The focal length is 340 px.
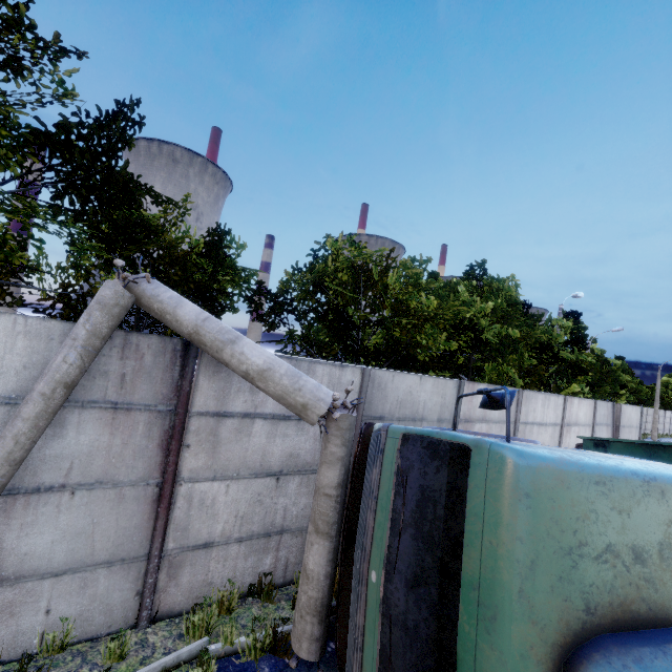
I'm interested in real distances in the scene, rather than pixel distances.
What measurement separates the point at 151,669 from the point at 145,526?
4.69 feet

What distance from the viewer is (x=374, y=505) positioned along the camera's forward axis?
355cm

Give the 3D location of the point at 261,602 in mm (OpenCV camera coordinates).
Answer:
(-1096, 3939, 4973)

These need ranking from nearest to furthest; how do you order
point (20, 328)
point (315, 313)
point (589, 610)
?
point (589, 610) < point (20, 328) < point (315, 313)

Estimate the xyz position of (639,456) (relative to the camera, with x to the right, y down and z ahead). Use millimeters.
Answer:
(3375, 1335, 3730)

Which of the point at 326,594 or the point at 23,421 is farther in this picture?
the point at 326,594

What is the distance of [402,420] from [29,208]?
7630mm

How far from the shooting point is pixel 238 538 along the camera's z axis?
4965 mm

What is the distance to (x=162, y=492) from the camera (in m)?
4.39

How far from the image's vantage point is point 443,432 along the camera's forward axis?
2.98 metres

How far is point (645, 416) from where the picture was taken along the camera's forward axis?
4319 centimetres

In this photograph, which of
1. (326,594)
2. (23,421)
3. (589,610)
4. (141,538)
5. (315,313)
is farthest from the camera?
(315,313)

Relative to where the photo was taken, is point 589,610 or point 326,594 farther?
point 326,594

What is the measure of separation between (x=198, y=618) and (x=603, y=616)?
14.6 ft

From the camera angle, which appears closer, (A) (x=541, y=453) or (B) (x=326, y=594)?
(A) (x=541, y=453)

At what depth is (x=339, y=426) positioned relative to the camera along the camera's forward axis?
13.7ft

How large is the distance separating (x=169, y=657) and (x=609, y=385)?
4497 cm

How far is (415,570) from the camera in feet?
10.2

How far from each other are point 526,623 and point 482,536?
1.64ft

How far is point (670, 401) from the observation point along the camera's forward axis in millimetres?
58406

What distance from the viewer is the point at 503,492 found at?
93.0 inches

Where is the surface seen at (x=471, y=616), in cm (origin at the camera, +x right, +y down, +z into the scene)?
(93, 192, 229)

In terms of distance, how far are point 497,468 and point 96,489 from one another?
4.44 meters
